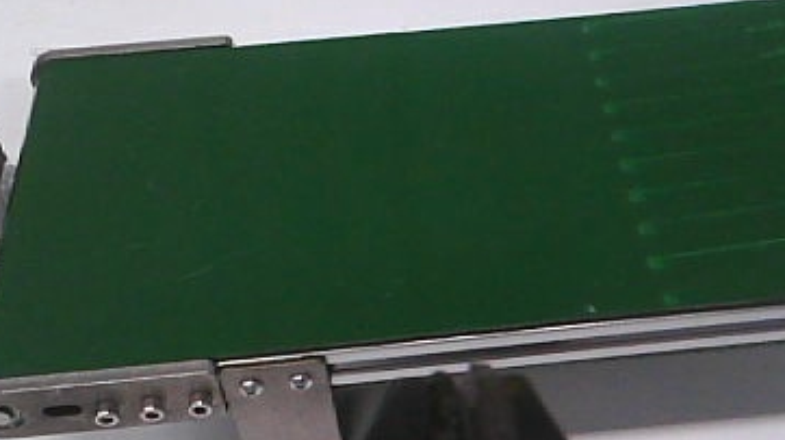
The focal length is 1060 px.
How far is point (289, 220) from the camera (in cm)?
36.9
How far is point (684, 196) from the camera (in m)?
0.37
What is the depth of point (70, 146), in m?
0.40
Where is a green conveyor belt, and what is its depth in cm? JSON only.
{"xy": [384, 187], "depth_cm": 37.8}
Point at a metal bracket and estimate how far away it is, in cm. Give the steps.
Position in the image: (278, 402)
Edges: (235, 424), (332, 405)
Apparent size = √((332 − 235)² + (424 − 405)²) = 99 px
Physical size ≈ 3.4 cm
Distance = focal length × physical size ÷ apparent size = 1060 × 3.4 ÷ 99 = 36.4 cm
